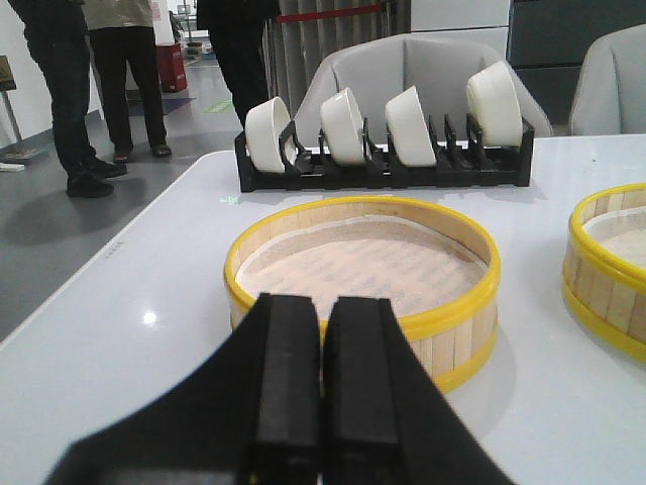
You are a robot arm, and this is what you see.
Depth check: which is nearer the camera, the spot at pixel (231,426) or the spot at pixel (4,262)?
The spot at pixel (231,426)

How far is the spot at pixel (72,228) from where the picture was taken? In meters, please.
2.645 metres

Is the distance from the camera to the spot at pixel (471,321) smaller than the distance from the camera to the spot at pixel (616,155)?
Yes

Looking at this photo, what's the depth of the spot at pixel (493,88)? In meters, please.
0.646 metres

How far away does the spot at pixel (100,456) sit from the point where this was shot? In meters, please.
0.059 metres

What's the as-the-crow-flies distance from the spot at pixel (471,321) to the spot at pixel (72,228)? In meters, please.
2.721 metres

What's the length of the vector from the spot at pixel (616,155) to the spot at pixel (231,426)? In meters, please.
0.842 metres

